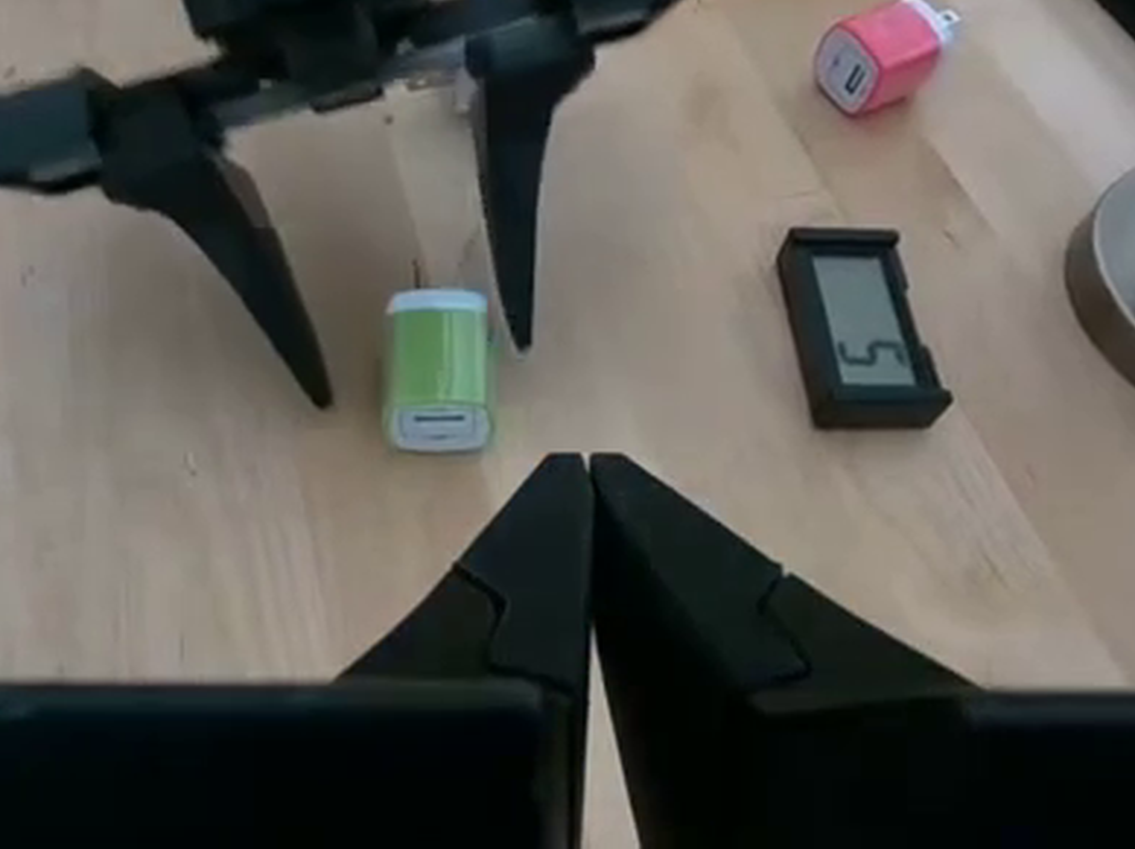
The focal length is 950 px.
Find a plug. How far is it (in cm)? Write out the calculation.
Location: (439, 369)
Opposite edges: (437, 290), (437, 453)
Span in the image = 453 − 290 = 163 px
Actual span ≈ 4.3 cm
Distance = focal length × actual span / span in the image = 950 × 4.3 / 163 = 25.1 cm
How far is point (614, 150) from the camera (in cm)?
32.6
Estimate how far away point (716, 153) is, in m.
0.329
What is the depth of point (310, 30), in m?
0.216
